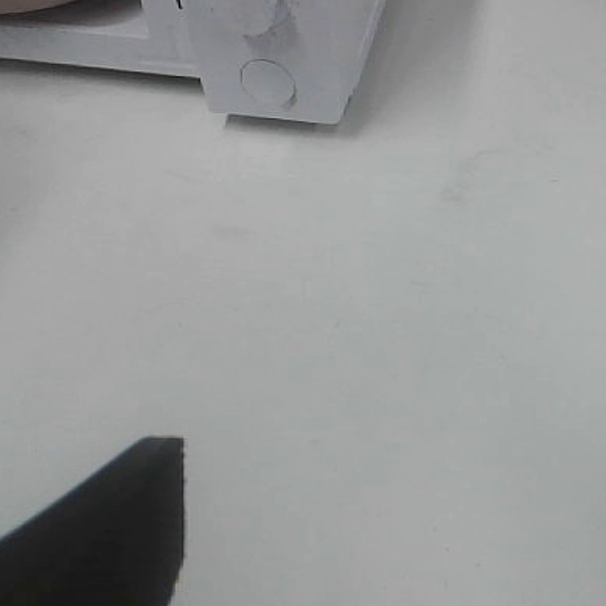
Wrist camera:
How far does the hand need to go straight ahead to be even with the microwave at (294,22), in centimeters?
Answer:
39.0cm forward.
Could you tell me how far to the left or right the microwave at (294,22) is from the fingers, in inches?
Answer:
About 2.4in to the left, I think.
